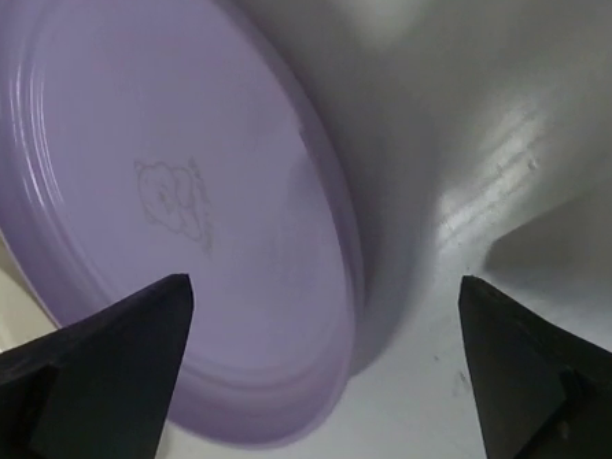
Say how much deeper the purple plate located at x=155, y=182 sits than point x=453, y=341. 5.7 cm.
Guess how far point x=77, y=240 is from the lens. 28.2 cm.
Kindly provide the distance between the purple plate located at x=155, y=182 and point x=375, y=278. 10.4 cm.
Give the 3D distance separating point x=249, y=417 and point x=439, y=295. 11.0 cm.
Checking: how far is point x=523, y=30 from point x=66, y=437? 12.3 cm.
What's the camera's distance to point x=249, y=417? 23.2 cm.
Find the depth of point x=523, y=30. 12.1 cm.
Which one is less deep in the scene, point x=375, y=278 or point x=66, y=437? Point x=66, y=437.
